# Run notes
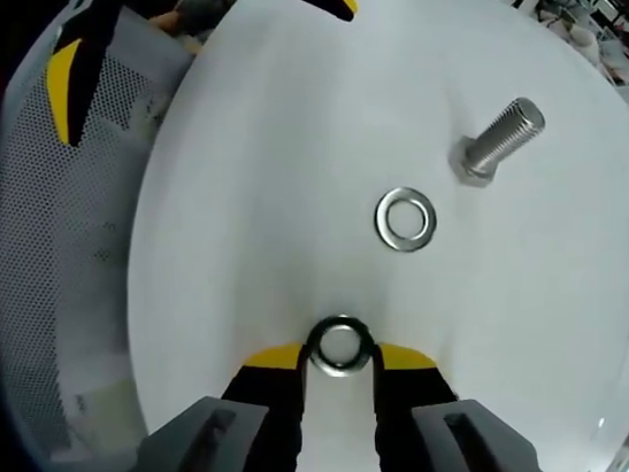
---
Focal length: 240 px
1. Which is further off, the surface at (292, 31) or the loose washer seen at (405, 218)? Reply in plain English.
My answer is the surface at (292, 31).
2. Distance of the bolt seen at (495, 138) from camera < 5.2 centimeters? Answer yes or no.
No
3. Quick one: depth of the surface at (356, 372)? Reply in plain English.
About 11.9 centimeters.
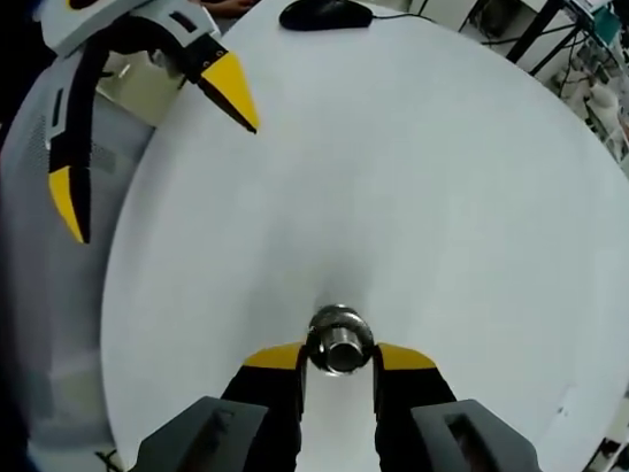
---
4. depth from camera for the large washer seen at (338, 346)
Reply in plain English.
10.5 centimeters, roughly.
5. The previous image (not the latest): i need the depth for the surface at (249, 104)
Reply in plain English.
It's 15.1 centimeters away.
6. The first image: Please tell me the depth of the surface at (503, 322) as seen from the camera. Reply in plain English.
Close to 11.4 centimeters.
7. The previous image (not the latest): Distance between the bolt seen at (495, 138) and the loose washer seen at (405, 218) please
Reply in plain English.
My estimate is 6.8 centimeters.
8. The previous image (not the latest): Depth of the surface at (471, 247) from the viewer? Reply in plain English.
It's about 12.3 centimeters away.
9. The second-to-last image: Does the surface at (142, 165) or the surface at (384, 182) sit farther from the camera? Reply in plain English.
The surface at (142, 165) is further away.
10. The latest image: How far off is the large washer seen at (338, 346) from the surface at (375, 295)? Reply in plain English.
Approximately 7.7 centimeters.
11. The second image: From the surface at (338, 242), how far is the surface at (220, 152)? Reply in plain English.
It's about 12.9 centimeters.
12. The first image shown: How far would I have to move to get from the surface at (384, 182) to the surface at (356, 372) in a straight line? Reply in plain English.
They're about 10.9 centimeters apart.
